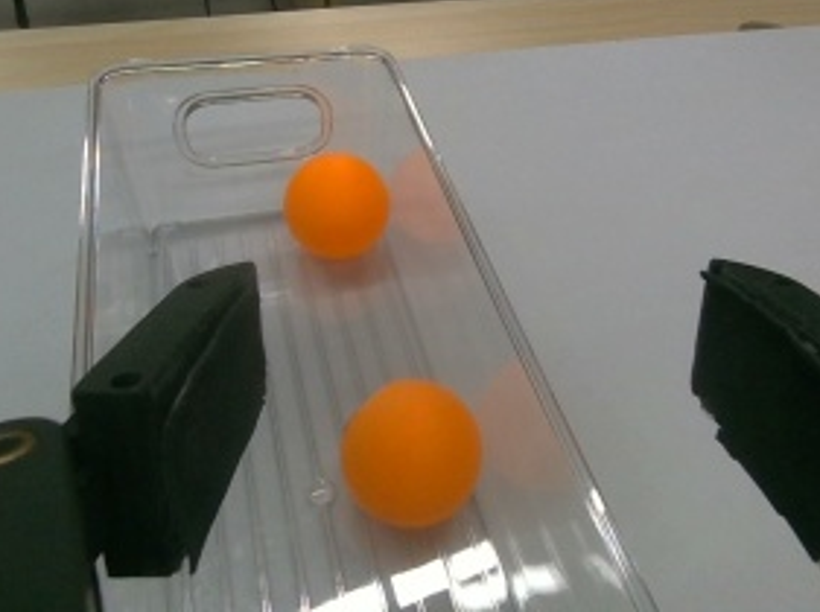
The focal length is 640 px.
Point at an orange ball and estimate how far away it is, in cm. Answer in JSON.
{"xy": [410, 444], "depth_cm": 16.7}
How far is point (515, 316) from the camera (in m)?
0.24
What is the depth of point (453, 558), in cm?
18.6
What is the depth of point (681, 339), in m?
0.25
